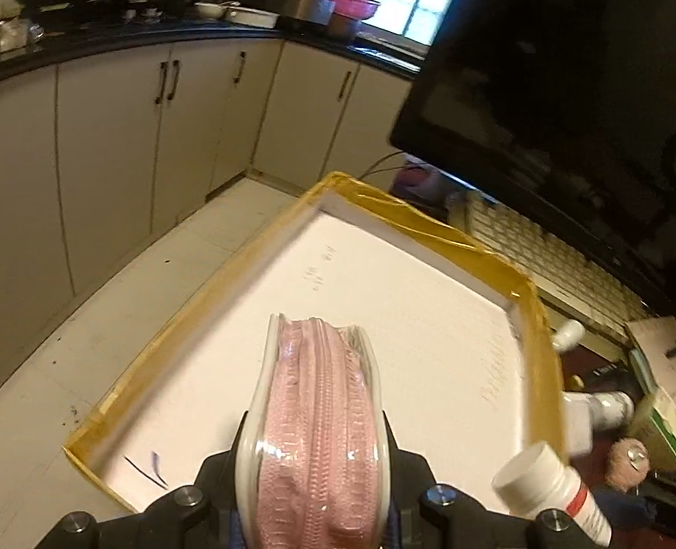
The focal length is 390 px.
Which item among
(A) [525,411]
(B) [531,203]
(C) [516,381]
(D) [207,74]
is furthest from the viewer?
(D) [207,74]

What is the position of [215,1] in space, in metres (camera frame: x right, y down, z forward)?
(-0.459, -1.116, 1.199)

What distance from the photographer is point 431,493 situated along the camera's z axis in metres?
0.071

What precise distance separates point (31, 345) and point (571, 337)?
1172 mm

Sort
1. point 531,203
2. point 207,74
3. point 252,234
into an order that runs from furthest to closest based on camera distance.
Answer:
1. point 252,234
2. point 207,74
3. point 531,203

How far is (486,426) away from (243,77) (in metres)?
1.450

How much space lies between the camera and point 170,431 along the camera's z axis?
157mm

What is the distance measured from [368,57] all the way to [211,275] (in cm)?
107.6

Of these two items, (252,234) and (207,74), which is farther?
(252,234)

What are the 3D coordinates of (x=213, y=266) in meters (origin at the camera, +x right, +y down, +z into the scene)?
(-0.438, -0.035, 1.316)

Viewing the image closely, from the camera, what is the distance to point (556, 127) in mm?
380

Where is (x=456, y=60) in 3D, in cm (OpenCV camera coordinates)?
(13.3, -24.2, 36.8)

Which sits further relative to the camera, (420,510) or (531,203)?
(531,203)

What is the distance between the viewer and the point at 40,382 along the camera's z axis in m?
0.767

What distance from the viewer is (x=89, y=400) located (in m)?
0.798

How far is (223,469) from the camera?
0.081 metres

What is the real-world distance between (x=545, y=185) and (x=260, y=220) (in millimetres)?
1330

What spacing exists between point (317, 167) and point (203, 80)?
0.750 m

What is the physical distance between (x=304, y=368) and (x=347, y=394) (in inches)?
0.52

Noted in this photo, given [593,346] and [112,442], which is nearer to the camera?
[112,442]

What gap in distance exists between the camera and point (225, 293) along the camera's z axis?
8.69 inches

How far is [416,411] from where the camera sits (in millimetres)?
225

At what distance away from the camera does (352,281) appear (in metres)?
0.299
